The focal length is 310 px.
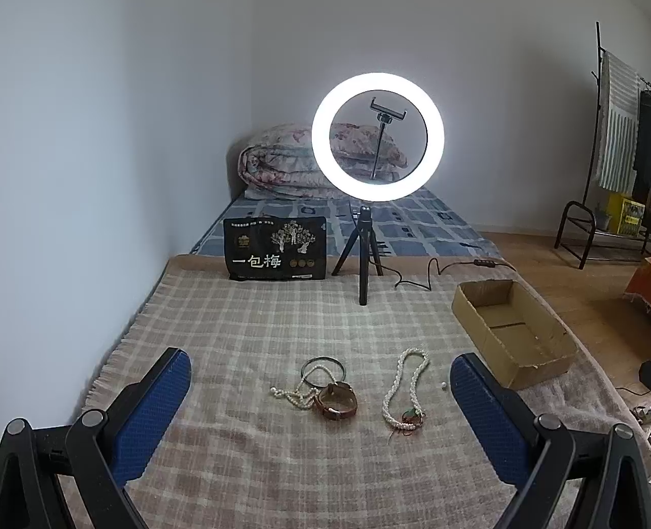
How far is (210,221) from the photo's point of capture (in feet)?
3.649

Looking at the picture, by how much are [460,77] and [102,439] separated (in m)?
2.106

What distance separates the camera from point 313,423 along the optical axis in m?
0.399

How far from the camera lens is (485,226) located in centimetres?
202.2

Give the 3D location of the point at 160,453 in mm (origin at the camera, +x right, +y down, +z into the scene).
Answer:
(-220, 254, 323)

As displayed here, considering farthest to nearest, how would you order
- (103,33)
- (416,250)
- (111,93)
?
(416,250), (111,93), (103,33)

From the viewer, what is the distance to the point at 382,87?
1.656 ft

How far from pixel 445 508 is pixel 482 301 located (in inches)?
18.65

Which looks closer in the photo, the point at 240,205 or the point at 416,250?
the point at 416,250

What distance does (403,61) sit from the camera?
4.985ft

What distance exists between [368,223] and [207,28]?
34.43 inches

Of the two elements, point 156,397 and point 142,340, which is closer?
point 156,397

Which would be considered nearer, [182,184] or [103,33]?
[103,33]

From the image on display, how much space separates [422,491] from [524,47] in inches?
93.35

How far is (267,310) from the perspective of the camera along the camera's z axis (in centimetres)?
63.1

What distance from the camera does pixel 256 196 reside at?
1.365 m

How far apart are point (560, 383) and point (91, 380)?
2.775 feet

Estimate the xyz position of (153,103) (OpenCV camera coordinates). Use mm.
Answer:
(-400, -377, 582)

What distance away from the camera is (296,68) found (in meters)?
1.536

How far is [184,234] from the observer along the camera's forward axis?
866mm

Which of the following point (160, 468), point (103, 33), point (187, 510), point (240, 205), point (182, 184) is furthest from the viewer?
point (240, 205)

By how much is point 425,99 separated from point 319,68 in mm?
1320

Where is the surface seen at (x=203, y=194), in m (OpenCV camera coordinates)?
(-0.422, -0.243, 1.015)
